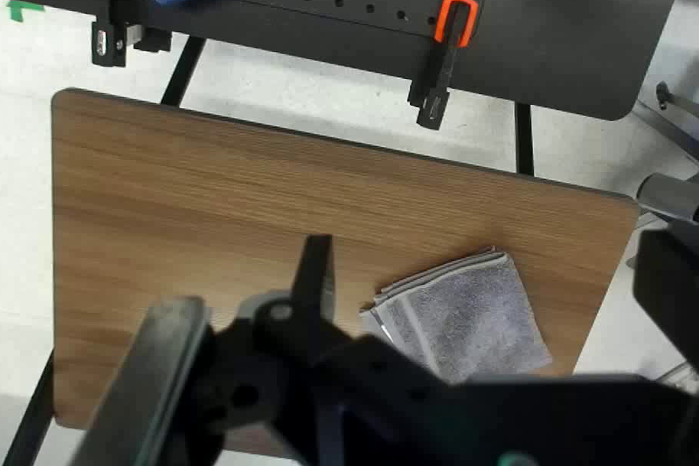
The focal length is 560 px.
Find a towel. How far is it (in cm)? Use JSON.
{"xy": [474, 312], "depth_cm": 65.5}
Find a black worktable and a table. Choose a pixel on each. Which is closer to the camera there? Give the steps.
Black worktable: pixel (569, 61), depth ≈ 54.5 cm
Table: pixel (210, 199), depth ≈ 61.8 cm
Comparison: 54.5 < 61.8
Answer: black worktable
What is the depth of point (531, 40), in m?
0.537
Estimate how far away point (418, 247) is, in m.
0.639
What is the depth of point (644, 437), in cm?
8.3
